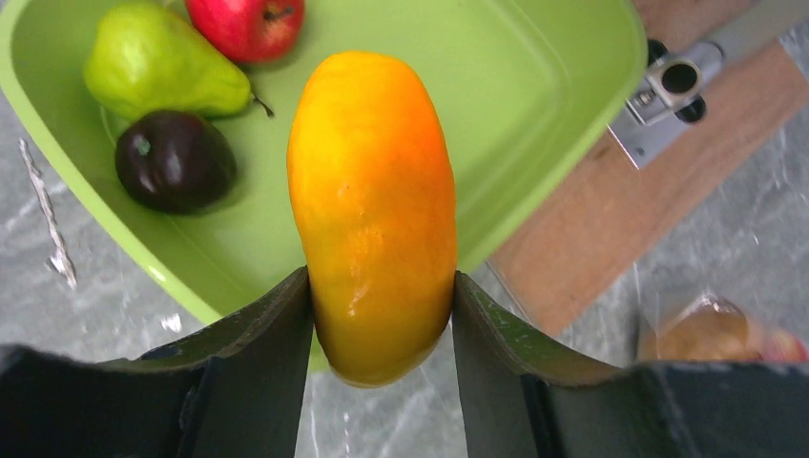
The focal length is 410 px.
If someone said the purple eggplant is nearer the camera than the mango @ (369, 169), would they be right or wrong? Return JSON. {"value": "wrong"}
If the mango got shoved toward the purple eggplant, would it move to the right from the camera's view? Return JSON. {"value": "no"}
To tow the mango over to the purple eggplant, which way should the robot drag it, left or right? Return JSON. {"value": "left"}
Turning the camera which way, left or right, would fail to move the red apple toward the centre of the frame? Return JSON. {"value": "right"}
The red apple sits toward which compass direction, east or west, if this photo was taken with the camera level and looking north? Return JSON. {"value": "west"}
